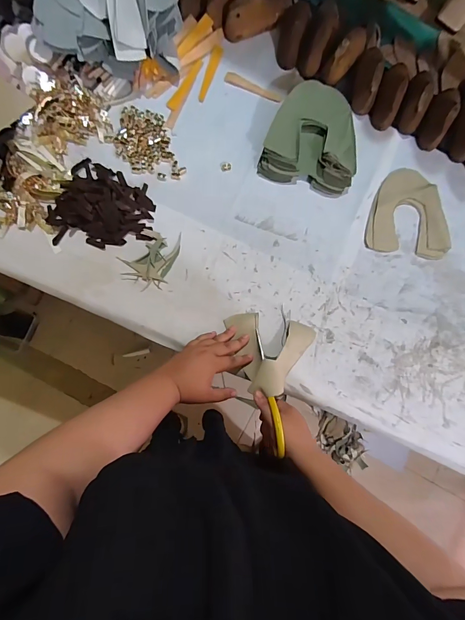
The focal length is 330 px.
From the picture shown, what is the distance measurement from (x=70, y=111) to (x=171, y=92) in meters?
0.189

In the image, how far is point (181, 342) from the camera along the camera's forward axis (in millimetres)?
555

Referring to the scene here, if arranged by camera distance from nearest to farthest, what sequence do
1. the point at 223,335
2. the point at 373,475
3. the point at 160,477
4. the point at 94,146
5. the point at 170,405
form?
the point at 160,477 → the point at 170,405 → the point at 223,335 → the point at 94,146 → the point at 373,475

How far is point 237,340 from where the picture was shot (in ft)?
1.812

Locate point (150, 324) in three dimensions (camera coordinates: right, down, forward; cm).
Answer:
(-14.2, 3.0, 55.6)

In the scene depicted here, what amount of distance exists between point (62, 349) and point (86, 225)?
0.855 metres

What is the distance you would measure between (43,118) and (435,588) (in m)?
0.889

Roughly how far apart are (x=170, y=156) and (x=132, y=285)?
0.251 m

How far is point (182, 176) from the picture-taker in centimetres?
63.1

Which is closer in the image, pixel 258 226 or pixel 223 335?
pixel 223 335

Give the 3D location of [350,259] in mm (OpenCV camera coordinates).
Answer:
(218, -86, 642)

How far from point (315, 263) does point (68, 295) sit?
0.436m

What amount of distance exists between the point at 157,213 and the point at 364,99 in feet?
1.480

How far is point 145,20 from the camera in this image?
590mm

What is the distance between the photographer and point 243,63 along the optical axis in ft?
2.328

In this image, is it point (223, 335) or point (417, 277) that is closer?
point (223, 335)

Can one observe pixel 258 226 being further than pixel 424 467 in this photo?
No

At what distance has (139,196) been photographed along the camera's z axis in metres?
0.603

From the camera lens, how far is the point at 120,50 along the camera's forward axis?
1.933 feet

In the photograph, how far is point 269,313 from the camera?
0.592 metres

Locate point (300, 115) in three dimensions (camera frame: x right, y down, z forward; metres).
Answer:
(0.120, -0.341, 0.652)

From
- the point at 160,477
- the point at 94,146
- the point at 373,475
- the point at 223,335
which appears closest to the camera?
the point at 160,477

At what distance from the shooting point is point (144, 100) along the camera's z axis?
662mm
